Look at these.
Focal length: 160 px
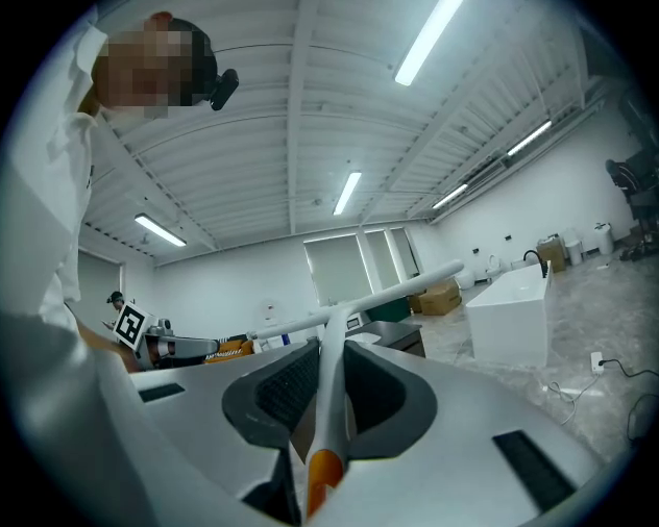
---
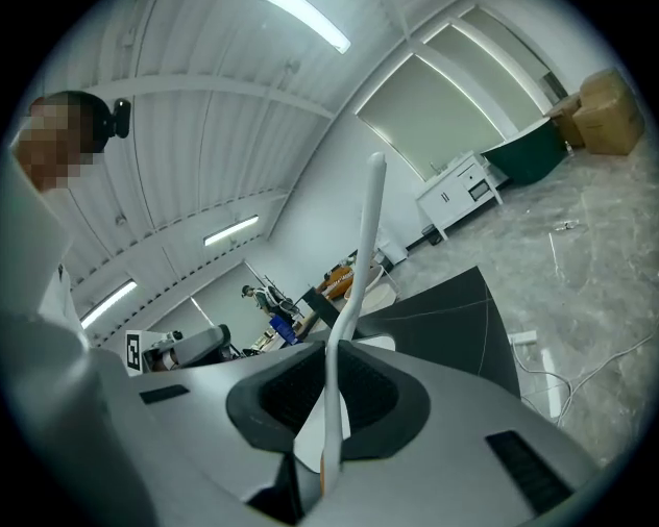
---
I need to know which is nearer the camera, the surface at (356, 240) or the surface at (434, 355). surface at (434, 355)
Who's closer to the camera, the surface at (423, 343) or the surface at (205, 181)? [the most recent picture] surface at (423, 343)
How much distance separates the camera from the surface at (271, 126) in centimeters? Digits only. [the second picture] 180
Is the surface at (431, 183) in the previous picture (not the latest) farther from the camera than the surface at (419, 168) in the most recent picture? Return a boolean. True
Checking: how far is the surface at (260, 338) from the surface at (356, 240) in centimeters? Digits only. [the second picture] 345
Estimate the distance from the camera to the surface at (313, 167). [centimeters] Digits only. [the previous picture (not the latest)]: 222
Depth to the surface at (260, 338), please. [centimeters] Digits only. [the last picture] 371
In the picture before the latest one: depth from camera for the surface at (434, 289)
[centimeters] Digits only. 320
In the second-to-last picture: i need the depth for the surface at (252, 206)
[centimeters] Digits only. 269
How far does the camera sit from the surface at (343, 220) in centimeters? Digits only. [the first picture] 426
